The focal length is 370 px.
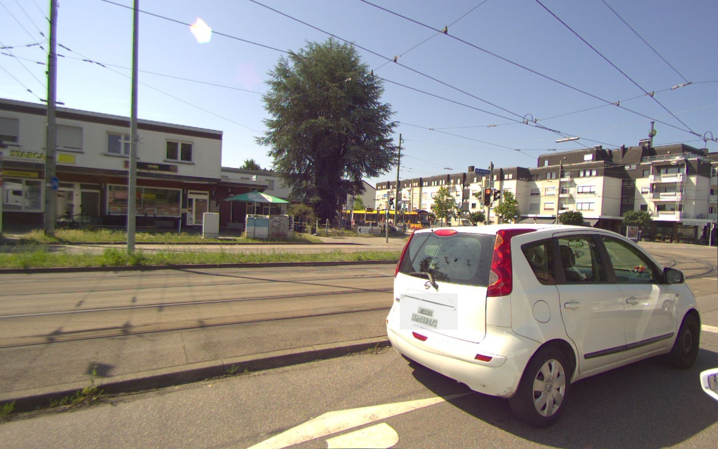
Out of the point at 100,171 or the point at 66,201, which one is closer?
the point at 100,171

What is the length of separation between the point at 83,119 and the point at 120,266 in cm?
1877

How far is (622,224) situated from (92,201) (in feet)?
243

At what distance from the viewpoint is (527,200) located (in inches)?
2864

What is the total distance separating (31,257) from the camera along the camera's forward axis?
28.1 feet

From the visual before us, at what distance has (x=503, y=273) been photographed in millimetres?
2827

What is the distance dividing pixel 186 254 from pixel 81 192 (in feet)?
66.5

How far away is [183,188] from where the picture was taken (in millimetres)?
26920

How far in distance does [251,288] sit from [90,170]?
2164 cm

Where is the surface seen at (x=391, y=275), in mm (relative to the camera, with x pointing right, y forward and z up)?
(311, 3800, -479)

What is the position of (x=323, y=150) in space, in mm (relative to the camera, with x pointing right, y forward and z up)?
(-3649, 35140, 7004)

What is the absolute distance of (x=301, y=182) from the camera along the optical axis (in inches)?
1382

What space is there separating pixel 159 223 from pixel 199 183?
630cm

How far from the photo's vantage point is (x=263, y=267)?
10.2m

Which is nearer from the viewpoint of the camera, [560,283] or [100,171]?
[560,283]

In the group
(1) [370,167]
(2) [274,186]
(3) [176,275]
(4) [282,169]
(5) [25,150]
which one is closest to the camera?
(3) [176,275]

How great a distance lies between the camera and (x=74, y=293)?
6221 mm

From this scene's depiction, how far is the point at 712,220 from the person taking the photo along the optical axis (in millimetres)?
54844

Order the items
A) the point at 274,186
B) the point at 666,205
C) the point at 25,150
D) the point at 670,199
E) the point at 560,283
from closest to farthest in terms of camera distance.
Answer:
1. the point at 560,283
2. the point at 25,150
3. the point at 274,186
4. the point at 670,199
5. the point at 666,205

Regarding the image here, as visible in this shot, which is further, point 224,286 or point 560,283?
point 224,286

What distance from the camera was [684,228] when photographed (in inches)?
2269

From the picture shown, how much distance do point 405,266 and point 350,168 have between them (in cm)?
3240

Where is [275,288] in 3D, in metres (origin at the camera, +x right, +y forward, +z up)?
(-1.74, 7.47, -1.19)
